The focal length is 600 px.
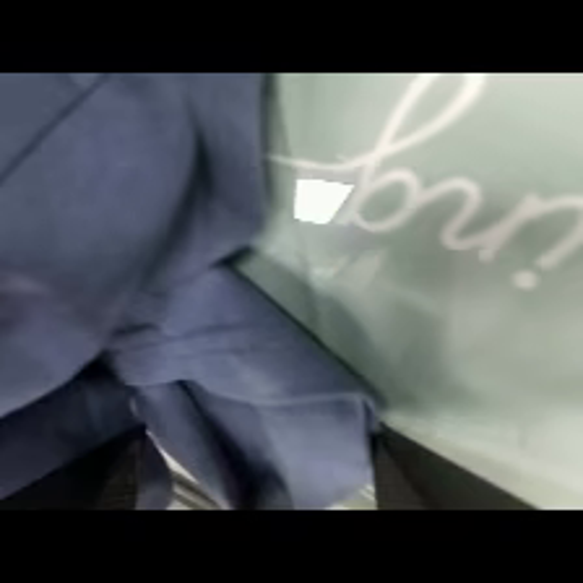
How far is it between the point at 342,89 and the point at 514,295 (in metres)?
0.055

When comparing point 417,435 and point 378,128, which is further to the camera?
point 417,435

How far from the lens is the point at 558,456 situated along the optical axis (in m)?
0.147

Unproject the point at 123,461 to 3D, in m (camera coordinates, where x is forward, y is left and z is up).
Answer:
(0.168, 0.036, -0.039)

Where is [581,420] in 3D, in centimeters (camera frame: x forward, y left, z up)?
(13.4, -7.3, -2.2)

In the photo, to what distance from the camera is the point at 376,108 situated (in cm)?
11.5

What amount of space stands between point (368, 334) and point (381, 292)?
1.6 centimetres

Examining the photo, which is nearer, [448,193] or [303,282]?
[448,193]

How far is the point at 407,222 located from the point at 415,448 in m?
0.072

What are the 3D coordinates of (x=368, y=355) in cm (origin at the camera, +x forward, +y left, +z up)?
(16.4, -3.2, -0.9)

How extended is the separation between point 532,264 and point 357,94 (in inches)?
1.86

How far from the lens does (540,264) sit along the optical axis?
0.116 m

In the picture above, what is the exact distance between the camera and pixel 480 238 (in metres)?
0.120

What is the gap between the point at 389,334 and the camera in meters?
0.154

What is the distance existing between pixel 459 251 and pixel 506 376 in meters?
0.035

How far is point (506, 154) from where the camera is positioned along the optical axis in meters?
0.106

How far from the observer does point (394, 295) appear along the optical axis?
144 millimetres

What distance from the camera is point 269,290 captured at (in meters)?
0.170

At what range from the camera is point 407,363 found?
157 millimetres

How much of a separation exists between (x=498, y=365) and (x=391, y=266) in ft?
0.111
